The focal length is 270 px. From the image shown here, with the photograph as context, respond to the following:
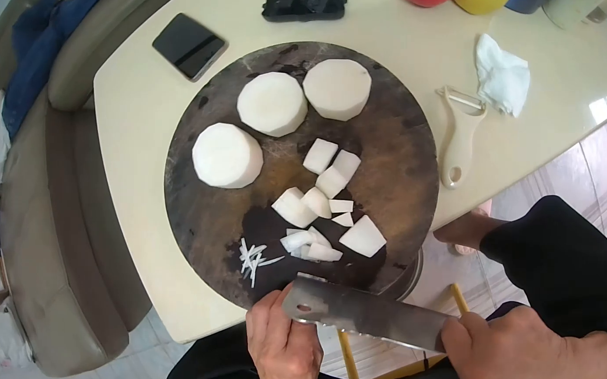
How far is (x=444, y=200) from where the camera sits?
275 millimetres

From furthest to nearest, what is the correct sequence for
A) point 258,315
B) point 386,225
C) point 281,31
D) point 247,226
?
point 281,31 → point 247,226 → point 386,225 → point 258,315

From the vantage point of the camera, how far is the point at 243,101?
24.7cm

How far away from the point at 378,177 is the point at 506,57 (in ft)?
0.85

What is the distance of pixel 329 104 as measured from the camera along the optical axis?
22.8cm

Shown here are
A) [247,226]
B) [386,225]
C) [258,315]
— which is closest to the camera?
[258,315]

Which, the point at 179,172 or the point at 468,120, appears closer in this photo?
the point at 468,120

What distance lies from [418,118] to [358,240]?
0.14 meters

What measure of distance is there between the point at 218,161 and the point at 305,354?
19.3 centimetres

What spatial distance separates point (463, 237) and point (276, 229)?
40.7 centimetres

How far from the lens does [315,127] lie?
271mm

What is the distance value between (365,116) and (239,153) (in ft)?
0.42

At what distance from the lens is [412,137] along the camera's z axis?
248mm

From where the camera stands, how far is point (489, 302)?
64.6 cm

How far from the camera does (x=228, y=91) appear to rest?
29.6 centimetres

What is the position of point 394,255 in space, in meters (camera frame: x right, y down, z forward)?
(0.087, 0.062, 0.244)

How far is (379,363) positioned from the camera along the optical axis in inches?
28.08

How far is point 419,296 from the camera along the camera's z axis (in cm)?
68.9

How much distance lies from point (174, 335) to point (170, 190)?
229mm

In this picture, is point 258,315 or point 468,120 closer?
point 258,315

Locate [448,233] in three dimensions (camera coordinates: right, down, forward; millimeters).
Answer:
(306, 87, 508)

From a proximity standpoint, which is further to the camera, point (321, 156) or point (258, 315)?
point (321, 156)

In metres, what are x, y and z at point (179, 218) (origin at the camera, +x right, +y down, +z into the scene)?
(-0.151, 0.030, 0.301)
